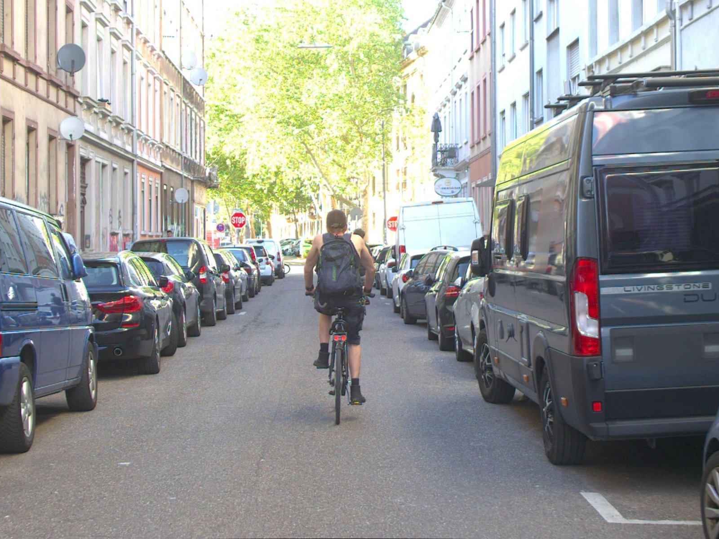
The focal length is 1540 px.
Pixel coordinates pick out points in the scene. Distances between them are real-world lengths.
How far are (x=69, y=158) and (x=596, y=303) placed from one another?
28167mm

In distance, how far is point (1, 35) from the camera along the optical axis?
2876 centimetres

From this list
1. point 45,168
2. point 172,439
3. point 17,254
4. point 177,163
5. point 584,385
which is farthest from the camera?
point 177,163

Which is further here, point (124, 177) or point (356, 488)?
point (124, 177)

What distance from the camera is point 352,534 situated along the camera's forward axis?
8.06m

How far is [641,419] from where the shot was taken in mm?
9386

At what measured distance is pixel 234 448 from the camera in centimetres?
1129

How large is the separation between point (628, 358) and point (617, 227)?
0.80 m

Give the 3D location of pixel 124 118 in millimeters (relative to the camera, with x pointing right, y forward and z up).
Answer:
(-6861, 44858, 4394)

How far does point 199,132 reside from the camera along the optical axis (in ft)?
228

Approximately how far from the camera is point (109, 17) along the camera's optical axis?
42257 mm

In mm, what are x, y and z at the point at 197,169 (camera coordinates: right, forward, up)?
(-7030, 66427, 4311)

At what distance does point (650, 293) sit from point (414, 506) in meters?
1.95

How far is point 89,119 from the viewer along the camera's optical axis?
36.4 m

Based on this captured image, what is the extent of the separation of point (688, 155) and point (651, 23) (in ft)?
62.4

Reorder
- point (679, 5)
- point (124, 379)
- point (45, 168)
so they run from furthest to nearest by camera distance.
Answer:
1. point (45, 168)
2. point (679, 5)
3. point (124, 379)

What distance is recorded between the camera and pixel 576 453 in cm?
1035

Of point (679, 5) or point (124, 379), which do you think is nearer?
point (124, 379)

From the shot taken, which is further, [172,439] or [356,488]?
[172,439]

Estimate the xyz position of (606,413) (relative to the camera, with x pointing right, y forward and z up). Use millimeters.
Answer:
(1502, 9373, -867)

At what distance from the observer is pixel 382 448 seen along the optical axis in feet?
37.3

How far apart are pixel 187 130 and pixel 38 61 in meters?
31.9

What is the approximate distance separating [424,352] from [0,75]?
11506 mm
